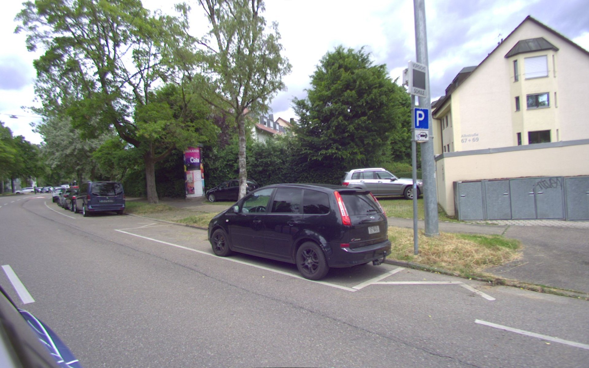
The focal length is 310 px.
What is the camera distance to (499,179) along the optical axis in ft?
30.8

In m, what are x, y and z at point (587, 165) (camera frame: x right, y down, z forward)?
(9.04, -0.53, 9.30)

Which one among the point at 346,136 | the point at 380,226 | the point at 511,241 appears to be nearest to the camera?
the point at 380,226

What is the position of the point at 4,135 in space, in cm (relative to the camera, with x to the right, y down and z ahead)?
(-5555, -891, 5946)

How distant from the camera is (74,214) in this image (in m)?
19.0

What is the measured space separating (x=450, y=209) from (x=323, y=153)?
12079 mm

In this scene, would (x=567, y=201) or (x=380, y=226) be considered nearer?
(x=380, y=226)

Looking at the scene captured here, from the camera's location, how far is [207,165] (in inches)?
999

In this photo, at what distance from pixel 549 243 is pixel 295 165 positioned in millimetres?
18454

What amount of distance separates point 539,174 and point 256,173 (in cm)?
1814

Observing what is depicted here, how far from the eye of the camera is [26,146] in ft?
262

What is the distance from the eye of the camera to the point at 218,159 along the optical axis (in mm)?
25259

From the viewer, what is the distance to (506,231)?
795cm

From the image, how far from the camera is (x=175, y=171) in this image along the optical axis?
2535cm

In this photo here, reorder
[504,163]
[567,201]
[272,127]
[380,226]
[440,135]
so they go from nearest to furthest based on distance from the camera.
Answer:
1. [380,226]
2. [567,201]
3. [504,163]
4. [440,135]
5. [272,127]

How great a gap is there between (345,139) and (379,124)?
2.68m

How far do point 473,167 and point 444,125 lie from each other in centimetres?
2198

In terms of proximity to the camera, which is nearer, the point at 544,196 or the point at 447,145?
the point at 544,196

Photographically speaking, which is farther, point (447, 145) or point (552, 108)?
point (447, 145)

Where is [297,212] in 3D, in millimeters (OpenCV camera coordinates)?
(129, 486, 5193)

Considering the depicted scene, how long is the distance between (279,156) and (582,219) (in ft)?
60.4

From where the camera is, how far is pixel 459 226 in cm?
885

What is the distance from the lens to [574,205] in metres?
8.76
